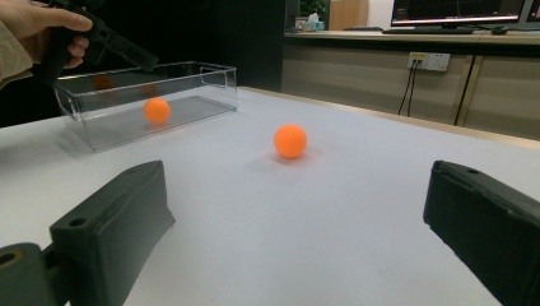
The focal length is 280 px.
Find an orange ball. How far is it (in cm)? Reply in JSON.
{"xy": [289, 137], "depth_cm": 31.9}
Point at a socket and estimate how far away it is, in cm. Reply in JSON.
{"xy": [417, 55], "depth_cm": 133.5}
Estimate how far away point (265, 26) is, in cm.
111.2
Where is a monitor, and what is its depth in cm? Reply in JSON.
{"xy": [415, 13], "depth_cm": 157.6}
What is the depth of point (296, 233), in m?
0.221
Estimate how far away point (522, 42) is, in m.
1.085
